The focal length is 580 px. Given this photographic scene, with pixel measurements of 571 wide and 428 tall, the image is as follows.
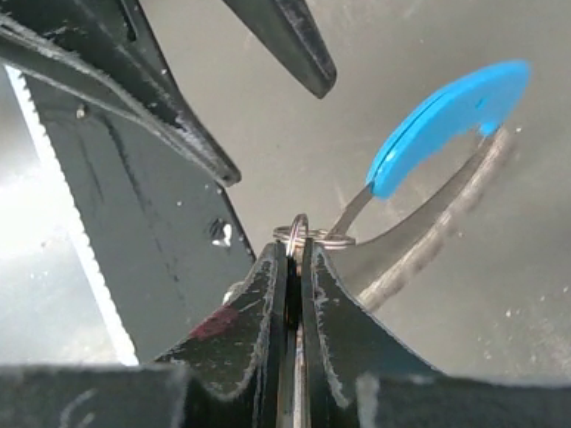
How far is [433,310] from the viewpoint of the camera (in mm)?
364

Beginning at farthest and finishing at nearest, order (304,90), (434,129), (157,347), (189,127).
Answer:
(157,347), (304,90), (434,129), (189,127)

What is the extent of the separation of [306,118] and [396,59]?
0.234ft

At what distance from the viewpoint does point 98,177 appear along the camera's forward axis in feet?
1.45

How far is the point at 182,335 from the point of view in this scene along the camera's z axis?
421 millimetres

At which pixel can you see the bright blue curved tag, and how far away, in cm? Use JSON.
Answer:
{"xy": [447, 123], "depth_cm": 17.8}

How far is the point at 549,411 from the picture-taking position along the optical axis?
3.2 centimetres

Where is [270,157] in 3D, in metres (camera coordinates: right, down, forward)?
(-0.010, -0.040, 0.400)

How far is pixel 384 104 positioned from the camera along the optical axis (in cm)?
37.1

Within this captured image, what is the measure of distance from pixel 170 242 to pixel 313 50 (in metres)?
0.31

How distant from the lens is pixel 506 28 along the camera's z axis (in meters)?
0.34

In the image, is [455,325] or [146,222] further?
[146,222]

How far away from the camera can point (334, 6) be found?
1.250ft

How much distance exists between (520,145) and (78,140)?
0.32 m

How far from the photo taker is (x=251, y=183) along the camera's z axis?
405 mm

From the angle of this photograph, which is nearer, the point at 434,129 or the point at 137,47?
the point at 434,129

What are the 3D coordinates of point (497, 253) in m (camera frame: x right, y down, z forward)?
(0.130, 0.024, 0.349)

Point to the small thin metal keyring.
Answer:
[309, 235]

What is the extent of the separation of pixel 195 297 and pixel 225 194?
0.08m
